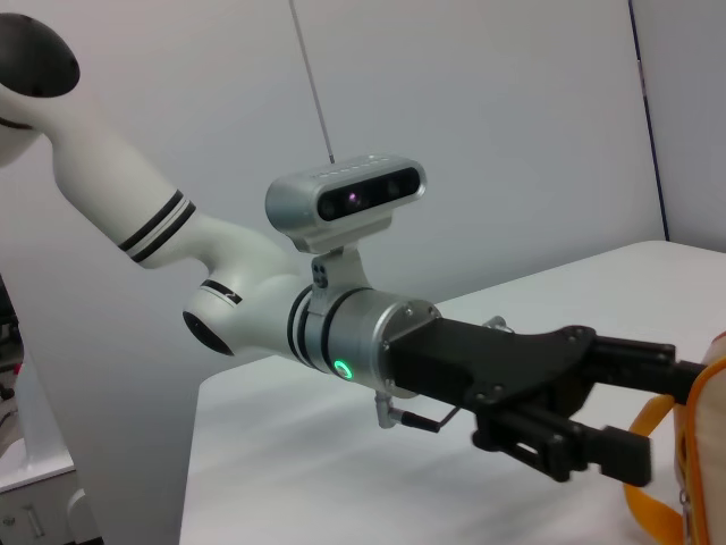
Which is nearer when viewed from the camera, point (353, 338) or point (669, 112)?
point (353, 338)

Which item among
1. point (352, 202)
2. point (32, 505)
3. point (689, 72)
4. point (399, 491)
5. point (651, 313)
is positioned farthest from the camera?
point (32, 505)

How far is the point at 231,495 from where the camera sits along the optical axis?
0.567 meters

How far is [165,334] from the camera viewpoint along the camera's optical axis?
85.7 cm

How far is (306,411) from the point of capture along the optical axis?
2.245 feet

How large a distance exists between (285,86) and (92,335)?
0.382 metres

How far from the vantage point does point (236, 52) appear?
2.678ft

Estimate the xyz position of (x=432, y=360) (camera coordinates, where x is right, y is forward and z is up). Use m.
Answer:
(0.035, 0.384, -0.048)

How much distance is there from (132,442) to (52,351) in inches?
5.94

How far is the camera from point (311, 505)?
0.527 metres

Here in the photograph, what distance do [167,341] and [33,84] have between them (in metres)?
0.445

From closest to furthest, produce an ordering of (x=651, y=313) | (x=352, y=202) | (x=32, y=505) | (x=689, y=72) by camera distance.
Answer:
(x=352, y=202) → (x=651, y=313) → (x=689, y=72) → (x=32, y=505)

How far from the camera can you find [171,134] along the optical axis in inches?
32.37

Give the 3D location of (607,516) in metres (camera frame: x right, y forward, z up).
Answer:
(0.150, 0.441, -0.154)

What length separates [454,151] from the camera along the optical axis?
2.918 feet

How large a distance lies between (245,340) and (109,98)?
1.426 feet

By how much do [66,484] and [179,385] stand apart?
1.302m

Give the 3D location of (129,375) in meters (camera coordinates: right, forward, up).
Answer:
(-0.299, 0.860, -0.126)

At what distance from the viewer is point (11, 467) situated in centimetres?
198.4

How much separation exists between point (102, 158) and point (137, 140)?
1.105 ft

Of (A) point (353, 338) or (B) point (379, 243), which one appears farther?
(B) point (379, 243)

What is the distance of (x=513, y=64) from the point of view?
34.62 inches

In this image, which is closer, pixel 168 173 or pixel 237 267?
pixel 237 267
